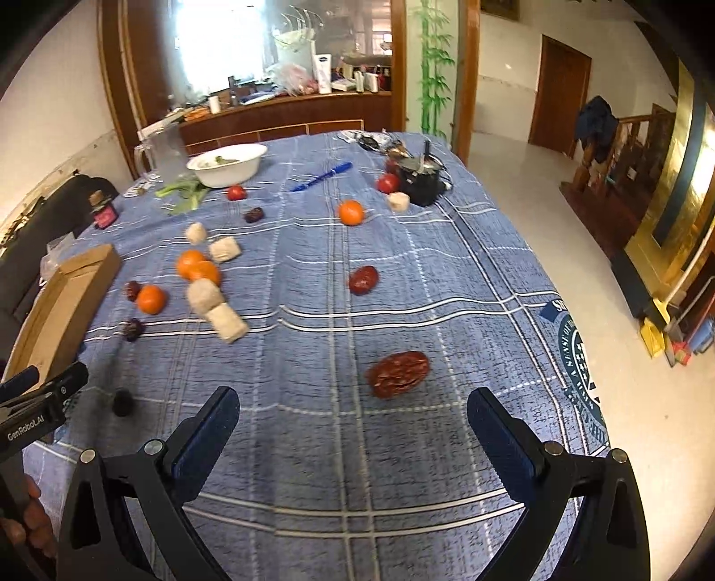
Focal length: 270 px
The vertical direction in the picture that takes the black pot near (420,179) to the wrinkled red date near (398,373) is down.
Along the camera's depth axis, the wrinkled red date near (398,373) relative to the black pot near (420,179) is closer.
